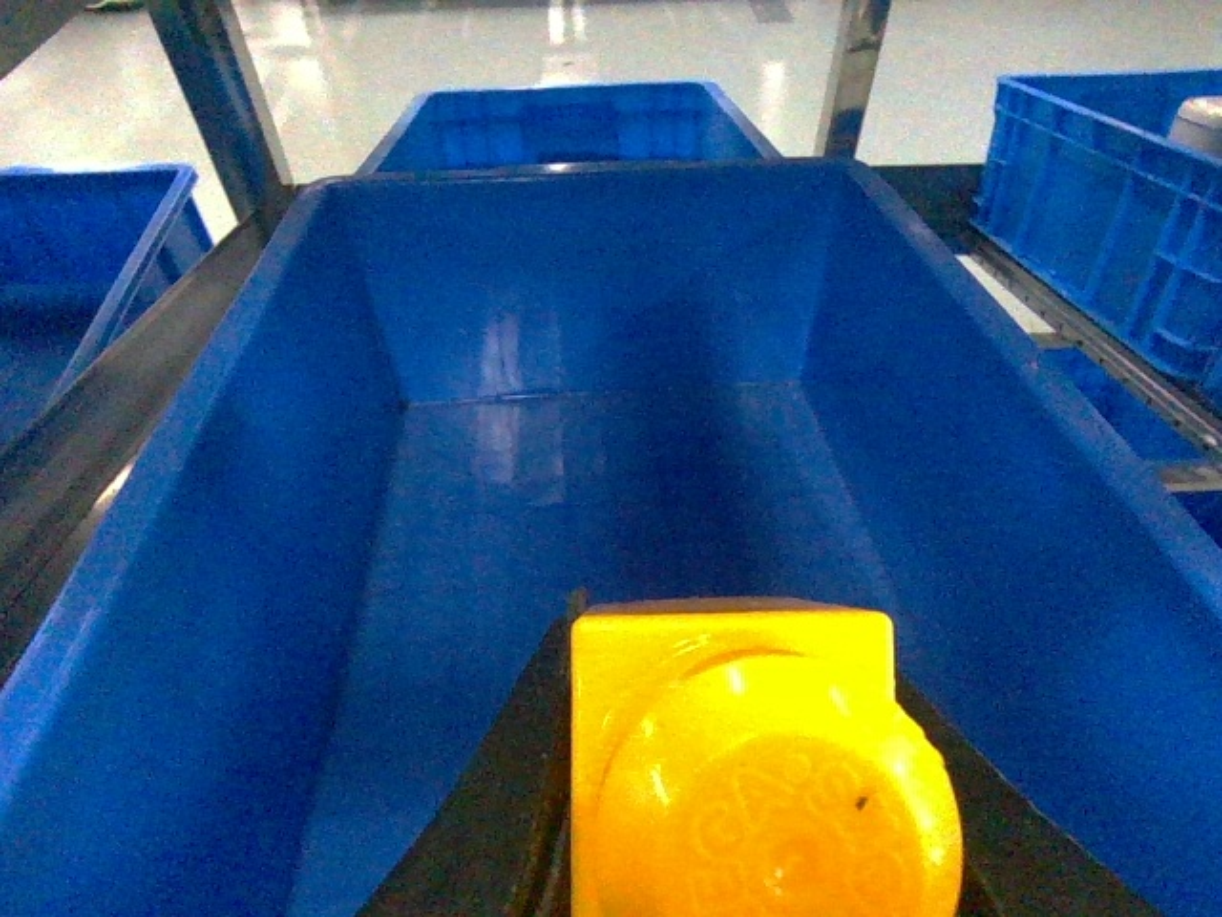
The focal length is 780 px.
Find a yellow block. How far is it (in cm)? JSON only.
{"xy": [755, 765], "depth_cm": 6.2}
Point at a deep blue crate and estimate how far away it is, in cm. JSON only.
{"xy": [210, 574], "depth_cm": 29.3}
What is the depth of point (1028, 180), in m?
0.82
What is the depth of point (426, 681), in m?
0.42
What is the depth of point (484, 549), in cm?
49.0
